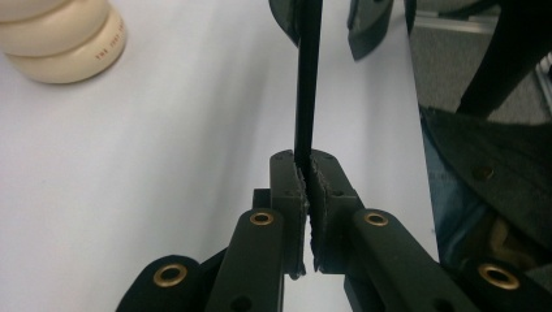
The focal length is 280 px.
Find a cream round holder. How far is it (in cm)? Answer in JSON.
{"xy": [65, 68], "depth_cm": 23.6}
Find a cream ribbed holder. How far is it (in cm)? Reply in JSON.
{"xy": [61, 35], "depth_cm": 21.4}
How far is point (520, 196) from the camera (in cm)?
25.4
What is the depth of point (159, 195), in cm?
21.0
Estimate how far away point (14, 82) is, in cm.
25.7
